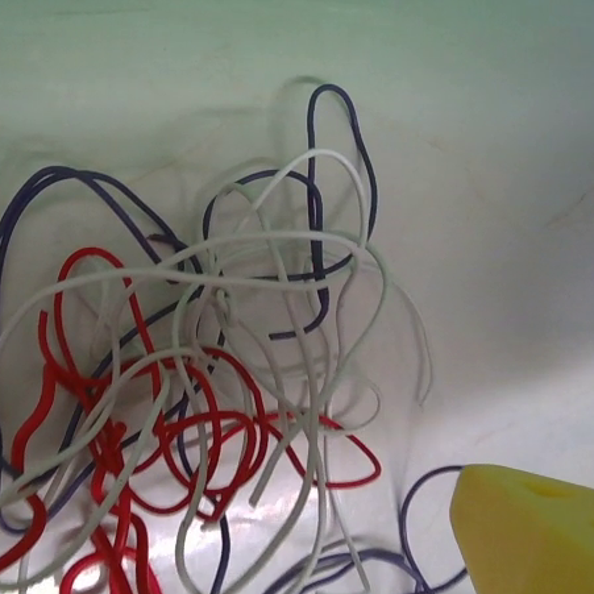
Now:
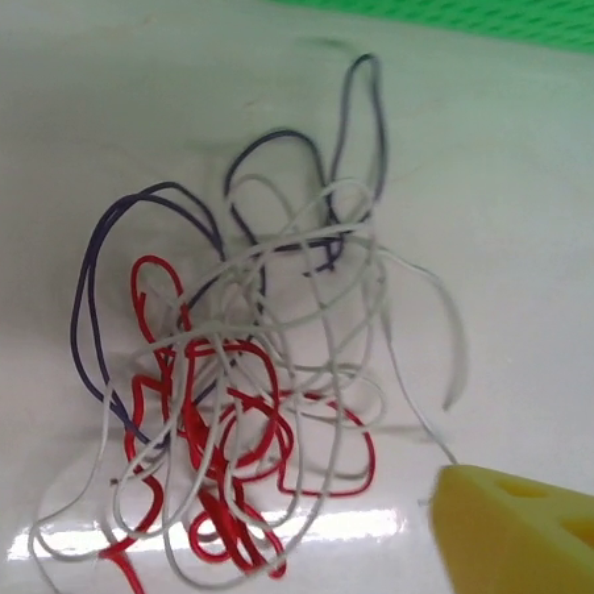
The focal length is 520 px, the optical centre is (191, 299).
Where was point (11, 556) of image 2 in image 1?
out of view
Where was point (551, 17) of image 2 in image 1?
out of view
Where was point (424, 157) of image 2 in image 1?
[218, 116]
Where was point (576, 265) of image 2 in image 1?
[411, 211]
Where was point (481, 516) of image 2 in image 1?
on the gripper
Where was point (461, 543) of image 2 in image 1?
on the gripper
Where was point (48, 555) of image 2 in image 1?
out of view
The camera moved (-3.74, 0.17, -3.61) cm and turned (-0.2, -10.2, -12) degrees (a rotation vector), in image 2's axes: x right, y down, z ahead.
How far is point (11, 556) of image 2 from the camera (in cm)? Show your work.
Same point in image 1: out of view, so can't triangulate
Depth by eye ≈ 16.2 cm
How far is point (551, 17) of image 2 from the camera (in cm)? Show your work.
Same point in image 1: out of view, so can't triangulate
Depth by eye ≈ 15.2 cm
